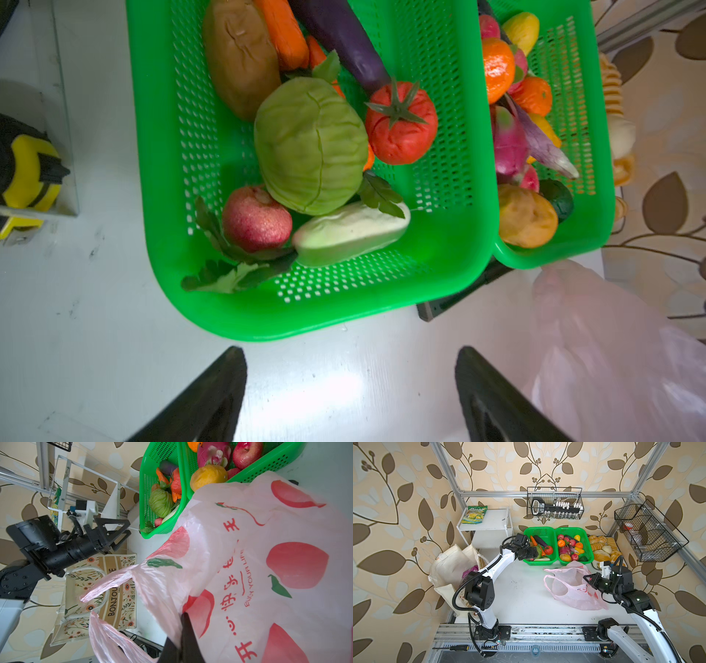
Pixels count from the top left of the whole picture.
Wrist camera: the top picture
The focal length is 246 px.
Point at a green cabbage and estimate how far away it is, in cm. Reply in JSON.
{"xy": [309, 146], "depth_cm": 16.6}
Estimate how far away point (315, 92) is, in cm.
17.0
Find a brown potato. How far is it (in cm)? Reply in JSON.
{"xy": [241, 57], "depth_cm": 19.1}
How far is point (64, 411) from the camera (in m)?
0.182
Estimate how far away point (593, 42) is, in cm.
34.7
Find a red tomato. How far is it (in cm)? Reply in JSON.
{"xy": [401, 122], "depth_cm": 23.1}
